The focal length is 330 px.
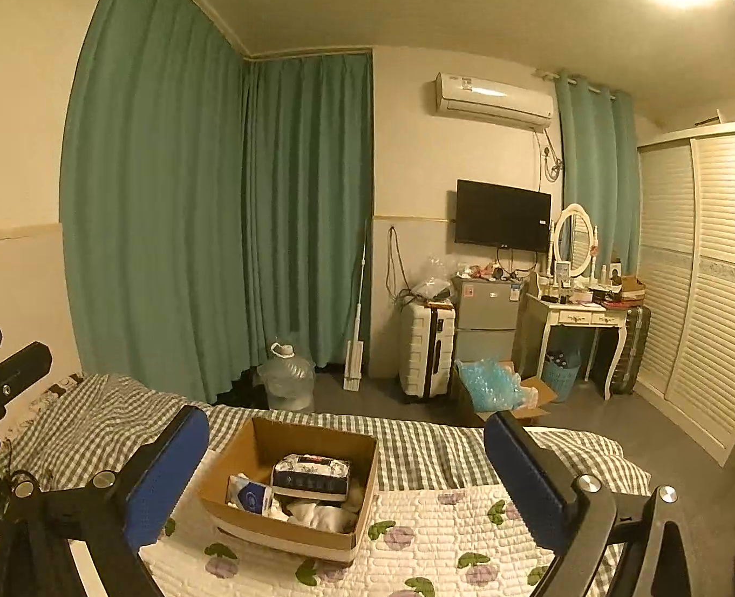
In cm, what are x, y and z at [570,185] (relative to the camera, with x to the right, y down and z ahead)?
(152.1, -85.5, 205.3)

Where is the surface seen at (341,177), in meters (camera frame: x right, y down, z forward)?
(-0.173, -0.838, 2.202)

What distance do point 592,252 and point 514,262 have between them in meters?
0.679

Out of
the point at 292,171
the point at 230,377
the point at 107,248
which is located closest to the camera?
the point at 107,248

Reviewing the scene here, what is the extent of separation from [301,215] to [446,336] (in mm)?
1259

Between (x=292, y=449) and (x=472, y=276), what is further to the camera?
(x=472, y=276)

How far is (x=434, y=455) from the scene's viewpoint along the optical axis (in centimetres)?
59.0

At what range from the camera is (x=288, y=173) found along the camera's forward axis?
86.62 inches

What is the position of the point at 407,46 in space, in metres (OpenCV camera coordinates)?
(0.326, -1.881, 1.945)

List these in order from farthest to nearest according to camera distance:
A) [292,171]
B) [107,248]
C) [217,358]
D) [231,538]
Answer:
[292,171] > [217,358] > [107,248] > [231,538]

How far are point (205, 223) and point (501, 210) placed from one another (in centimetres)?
187.9

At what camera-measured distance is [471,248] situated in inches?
87.06

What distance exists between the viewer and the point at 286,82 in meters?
2.054

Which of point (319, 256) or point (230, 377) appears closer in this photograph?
point (230, 377)

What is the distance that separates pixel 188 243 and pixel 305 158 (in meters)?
1.073

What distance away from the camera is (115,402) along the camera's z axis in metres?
0.612

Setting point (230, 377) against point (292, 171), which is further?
point (292, 171)

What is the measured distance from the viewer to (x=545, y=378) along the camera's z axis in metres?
1.963

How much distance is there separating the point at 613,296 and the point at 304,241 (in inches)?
88.86

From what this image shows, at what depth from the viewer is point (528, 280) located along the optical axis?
2.200 metres

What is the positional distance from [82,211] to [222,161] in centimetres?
117.5

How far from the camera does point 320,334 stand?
2398 mm

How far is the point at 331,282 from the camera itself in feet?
7.719
